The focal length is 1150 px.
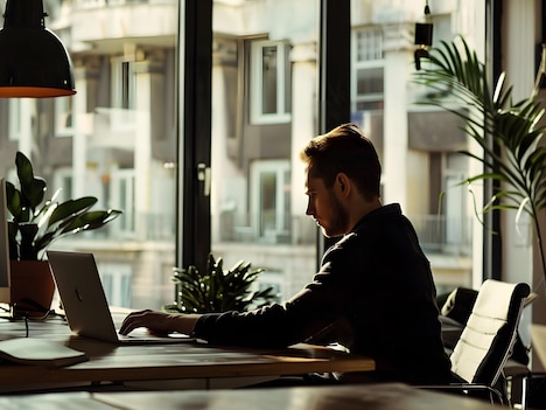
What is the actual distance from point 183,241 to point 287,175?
2.10ft

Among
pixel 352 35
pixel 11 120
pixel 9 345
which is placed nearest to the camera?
pixel 9 345

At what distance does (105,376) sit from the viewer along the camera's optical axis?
7.78 ft

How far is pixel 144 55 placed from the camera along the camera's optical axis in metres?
5.13

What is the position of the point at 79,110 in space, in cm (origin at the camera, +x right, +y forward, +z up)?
(-84, 502, 41)

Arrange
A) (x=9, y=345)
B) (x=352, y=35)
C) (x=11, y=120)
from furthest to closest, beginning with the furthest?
1. (x=352, y=35)
2. (x=11, y=120)
3. (x=9, y=345)

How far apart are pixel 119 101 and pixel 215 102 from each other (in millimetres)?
459

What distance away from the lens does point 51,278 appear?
384cm

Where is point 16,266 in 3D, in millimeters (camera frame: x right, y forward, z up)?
(-853, 3823, -206)

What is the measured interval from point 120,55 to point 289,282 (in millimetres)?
1370

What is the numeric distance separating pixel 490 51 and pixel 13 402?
5.14 meters

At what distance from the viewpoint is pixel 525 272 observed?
630cm

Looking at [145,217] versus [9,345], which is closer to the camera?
[9,345]

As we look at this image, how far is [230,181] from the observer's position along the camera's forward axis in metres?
5.36

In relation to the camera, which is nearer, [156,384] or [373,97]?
[156,384]

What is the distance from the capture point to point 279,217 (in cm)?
551

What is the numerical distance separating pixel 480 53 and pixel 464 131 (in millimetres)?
687

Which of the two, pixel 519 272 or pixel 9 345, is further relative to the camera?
pixel 519 272

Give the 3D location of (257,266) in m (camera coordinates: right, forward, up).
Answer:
(-0.07, 5.46, -0.29)

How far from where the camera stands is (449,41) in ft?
20.5

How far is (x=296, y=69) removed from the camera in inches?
220

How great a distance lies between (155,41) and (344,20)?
1.04 m

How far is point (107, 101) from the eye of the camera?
509 centimetres
